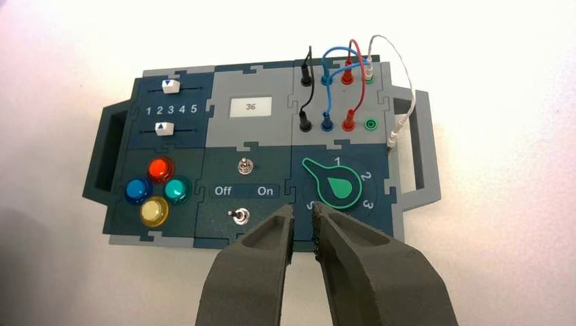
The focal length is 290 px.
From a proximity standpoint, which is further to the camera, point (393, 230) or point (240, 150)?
point (240, 150)

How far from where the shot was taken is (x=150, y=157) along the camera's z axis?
337 millimetres

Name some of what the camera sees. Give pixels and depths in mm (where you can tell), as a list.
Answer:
- red wire (347, 76)
- white wire (413, 96)
- display (250, 106): 338 mm
- blue wire (329, 74)
- green knob (335, 187): 273 mm

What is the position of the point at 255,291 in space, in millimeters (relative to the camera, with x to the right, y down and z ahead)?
(-7, 31, 69)

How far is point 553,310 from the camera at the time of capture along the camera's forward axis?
294mm

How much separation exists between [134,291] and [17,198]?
0.27 metres

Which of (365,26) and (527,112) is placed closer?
(527,112)

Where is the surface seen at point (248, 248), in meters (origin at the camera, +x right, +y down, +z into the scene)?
(-0.011, 0.026, 0.086)

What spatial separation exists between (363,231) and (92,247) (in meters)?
0.44

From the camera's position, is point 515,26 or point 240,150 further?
point 515,26

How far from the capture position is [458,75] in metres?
0.38

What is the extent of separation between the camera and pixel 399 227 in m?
0.27

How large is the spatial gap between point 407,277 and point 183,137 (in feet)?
1.02

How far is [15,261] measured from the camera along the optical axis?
0.42 metres

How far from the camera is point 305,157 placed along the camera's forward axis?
308 mm

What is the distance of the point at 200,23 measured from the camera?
476 mm

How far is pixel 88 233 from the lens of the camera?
414 mm

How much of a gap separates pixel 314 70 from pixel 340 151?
10.5 cm
